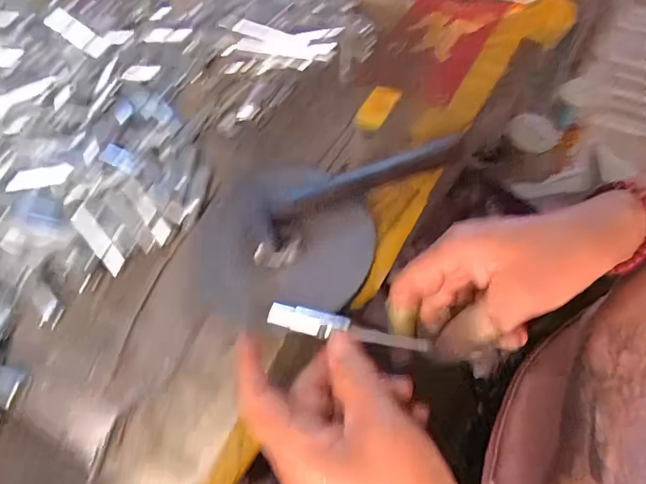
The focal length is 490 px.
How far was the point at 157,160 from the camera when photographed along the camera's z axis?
1.310ft

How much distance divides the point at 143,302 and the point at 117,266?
0.036 metres

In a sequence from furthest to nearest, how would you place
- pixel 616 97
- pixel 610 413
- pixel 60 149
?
pixel 616 97 > pixel 60 149 > pixel 610 413

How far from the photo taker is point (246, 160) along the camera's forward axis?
0.403m

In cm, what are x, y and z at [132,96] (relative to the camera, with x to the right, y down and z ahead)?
(-16.3, -12.5, 42.9)

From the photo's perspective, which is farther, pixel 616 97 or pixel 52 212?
pixel 616 97

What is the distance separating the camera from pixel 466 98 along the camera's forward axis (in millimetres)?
424

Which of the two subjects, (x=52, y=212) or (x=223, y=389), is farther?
(x=52, y=212)

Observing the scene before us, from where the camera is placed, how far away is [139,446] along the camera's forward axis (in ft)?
0.948

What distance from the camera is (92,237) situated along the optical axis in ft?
1.150

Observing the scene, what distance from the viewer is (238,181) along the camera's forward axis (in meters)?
0.389

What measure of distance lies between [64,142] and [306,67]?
21.3 cm

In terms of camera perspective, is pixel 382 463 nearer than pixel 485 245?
Yes

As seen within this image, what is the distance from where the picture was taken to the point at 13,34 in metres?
0.426

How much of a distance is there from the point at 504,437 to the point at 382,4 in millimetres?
422

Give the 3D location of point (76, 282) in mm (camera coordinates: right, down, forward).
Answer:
(-169, 28, 345)

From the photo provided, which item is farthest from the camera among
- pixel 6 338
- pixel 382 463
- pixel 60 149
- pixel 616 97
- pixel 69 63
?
pixel 616 97

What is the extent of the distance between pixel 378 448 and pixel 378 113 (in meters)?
0.273

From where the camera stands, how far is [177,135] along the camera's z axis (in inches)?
16.27

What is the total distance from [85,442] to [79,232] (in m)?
0.139

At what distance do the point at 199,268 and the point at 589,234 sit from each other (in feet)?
0.836

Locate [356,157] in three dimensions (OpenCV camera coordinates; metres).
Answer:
(0.027, -0.068, 0.398)

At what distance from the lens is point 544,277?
27.8 centimetres
